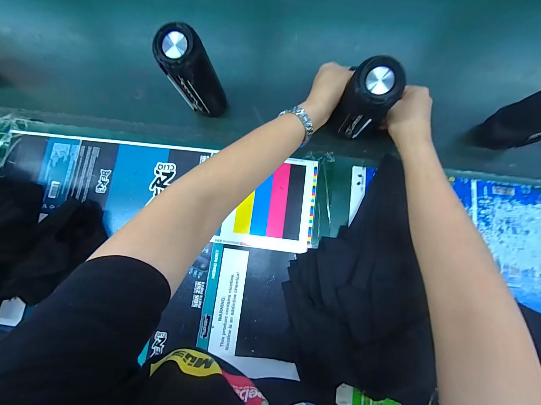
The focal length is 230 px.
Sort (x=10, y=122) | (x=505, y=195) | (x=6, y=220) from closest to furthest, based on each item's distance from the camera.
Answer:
(x=6, y=220), (x=505, y=195), (x=10, y=122)

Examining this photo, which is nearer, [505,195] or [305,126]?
[305,126]

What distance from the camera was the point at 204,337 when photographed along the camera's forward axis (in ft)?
1.126

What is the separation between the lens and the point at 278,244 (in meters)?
0.368

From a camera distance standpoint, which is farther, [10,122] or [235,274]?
[10,122]

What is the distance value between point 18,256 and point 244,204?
32.7 centimetres

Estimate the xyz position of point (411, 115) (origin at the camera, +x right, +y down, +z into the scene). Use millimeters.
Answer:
(193, -119, 313)

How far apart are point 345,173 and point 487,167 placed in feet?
0.801

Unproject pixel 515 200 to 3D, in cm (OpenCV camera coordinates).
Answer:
(39.0, -0.4, 36.4)

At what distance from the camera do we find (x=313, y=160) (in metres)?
0.388

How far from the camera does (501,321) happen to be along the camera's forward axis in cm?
20.7

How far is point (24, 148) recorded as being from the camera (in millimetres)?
410

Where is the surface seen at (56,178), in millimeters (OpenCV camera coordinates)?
(-371, -42, 398)

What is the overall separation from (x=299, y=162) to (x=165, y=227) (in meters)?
0.250

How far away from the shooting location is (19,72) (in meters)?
0.488

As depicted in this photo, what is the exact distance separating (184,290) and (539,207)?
0.572m

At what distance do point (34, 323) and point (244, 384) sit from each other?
0.180 meters

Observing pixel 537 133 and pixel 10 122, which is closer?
pixel 537 133

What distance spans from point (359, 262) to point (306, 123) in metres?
0.211

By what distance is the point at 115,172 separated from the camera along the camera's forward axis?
0.400 meters

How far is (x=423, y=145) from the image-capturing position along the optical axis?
0.297m

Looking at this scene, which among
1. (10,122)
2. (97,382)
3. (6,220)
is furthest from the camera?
(10,122)

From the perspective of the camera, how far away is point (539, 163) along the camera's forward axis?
0.372 m
